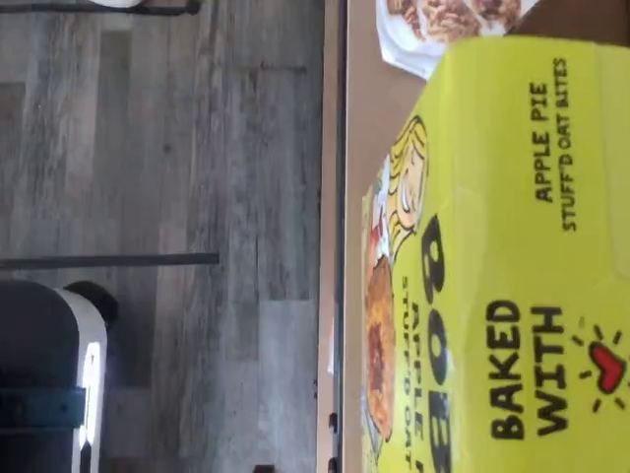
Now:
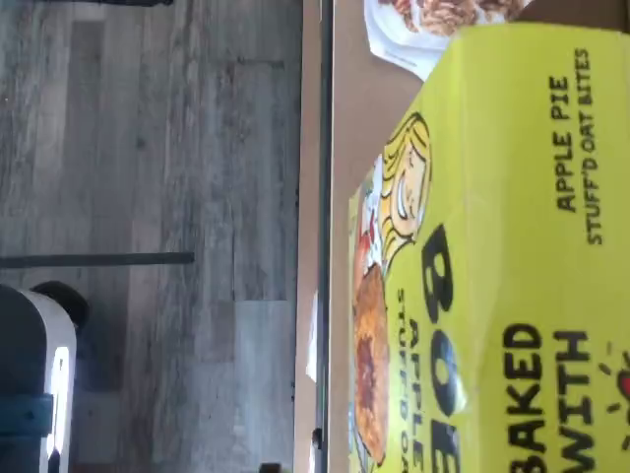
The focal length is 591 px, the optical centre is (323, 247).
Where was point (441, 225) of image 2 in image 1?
[435, 215]
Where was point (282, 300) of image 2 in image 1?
[304, 299]
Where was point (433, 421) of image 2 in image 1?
[430, 392]
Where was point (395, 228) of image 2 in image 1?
[400, 221]
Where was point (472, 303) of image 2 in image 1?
[460, 282]
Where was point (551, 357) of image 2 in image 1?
[529, 329]
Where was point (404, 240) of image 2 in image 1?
[407, 232]
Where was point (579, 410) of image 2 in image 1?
[553, 376]
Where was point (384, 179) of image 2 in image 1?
[391, 177]
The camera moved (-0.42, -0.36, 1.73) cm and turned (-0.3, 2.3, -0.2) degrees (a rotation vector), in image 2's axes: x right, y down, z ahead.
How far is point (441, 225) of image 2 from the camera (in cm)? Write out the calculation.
In image 1: (435, 215)
Lens distortion: small
With the camera's turn undone = (435, 215) rotated by (0.3, -2.3, 0.2) degrees = (411, 212)
Shift in x = 411 - 441 = -30 px
Pixels from centre = 411 - 323 = 88 px
Depth = (focal length * move right - pixels from centre * move ahead) / shift = (591 * (-0.42) - 88 * 1.73) / (-30) = (-248.22 - 152.24) / (-30) = -400.46 / (-30) = 13.3 cm
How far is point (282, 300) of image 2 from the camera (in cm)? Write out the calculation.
In image 1: (304, 299)
Lens distortion: small
With the camera's turn undone = (304, 299) rotated by (0.3, -2.3, 0.2) degrees = (280, 296)
Shift in y = 296 - 300 = -4 px, too small to triangulate
Depth by eye ~ 98.1 cm
